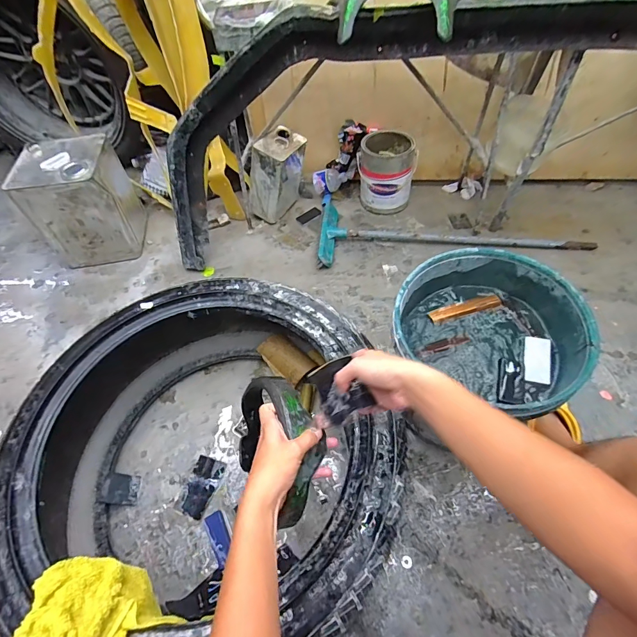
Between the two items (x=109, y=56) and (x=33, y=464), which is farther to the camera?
(x=109, y=56)

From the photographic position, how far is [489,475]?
35.9cm

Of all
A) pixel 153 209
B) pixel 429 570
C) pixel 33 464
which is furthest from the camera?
pixel 153 209

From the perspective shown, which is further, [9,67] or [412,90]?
[9,67]

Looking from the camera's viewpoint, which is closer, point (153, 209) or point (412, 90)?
point (412, 90)

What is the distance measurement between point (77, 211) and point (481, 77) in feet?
3.85

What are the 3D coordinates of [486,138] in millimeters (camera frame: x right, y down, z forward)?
(489, -524, 1096)

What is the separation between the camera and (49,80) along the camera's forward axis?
105.1cm

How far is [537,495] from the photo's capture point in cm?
32.9

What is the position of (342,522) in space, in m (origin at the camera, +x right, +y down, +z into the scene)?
(0.033, 0.284, 0.523)

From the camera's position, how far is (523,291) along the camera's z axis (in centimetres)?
70.8

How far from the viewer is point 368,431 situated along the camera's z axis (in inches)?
23.29

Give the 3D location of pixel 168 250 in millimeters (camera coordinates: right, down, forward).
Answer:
(-495, -225, 1239)

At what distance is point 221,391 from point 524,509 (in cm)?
73.0

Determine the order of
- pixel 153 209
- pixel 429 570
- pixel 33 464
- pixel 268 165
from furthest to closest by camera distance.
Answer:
pixel 153 209 → pixel 268 165 → pixel 429 570 → pixel 33 464

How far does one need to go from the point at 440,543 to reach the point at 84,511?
27.68 inches

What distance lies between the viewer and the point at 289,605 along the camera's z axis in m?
0.47

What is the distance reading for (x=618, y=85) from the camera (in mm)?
1055

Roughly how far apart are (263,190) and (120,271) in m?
0.52

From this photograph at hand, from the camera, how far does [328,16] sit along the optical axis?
74.4 centimetres

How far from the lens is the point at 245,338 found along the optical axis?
3.179ft

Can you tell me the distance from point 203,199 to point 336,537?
2.991 ft

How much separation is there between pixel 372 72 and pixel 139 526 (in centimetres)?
131.3
